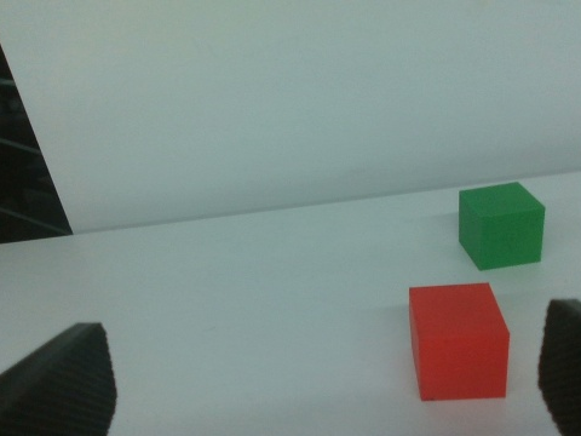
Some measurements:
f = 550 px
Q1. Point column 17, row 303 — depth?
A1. 0.49m

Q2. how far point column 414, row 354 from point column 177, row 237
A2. 0.29m

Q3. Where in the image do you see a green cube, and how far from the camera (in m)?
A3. column 501, row 224, 0.42m

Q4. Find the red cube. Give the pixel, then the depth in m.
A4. column 459, row 342, 0.30m

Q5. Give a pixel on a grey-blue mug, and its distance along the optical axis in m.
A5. I can't see the grey-blue mug here.

